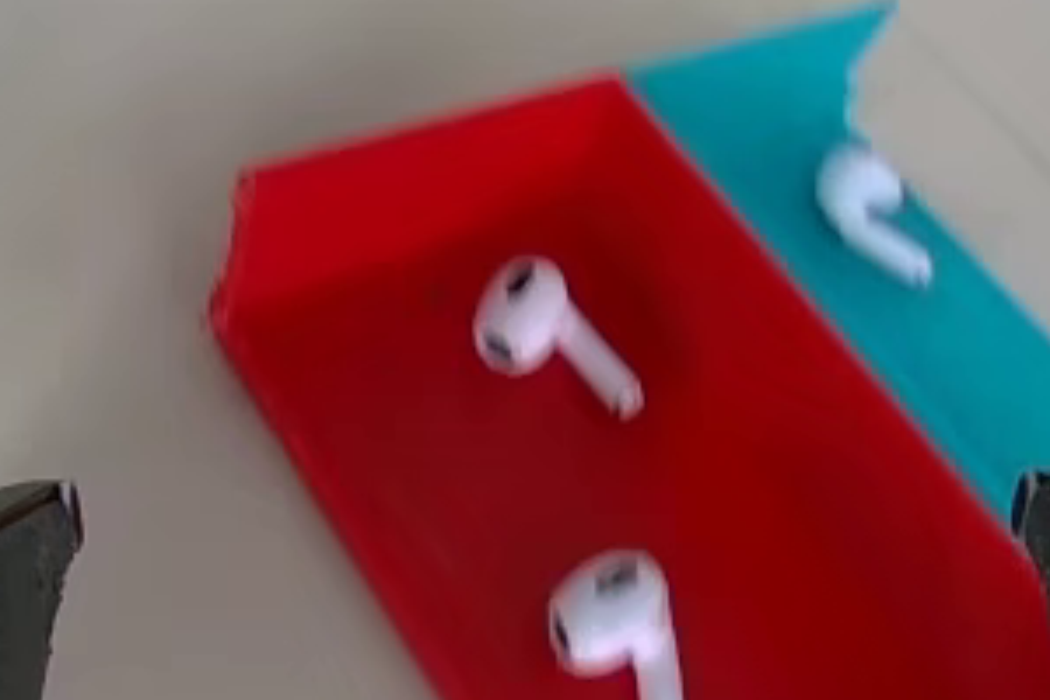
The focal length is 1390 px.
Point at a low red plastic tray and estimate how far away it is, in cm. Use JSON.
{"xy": [824, 537], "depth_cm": 23.6}
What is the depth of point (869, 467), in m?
0.23
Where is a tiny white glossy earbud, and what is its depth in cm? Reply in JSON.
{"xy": [862, 187], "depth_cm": 27.9}
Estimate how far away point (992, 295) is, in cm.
28.7
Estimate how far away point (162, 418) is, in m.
0.22
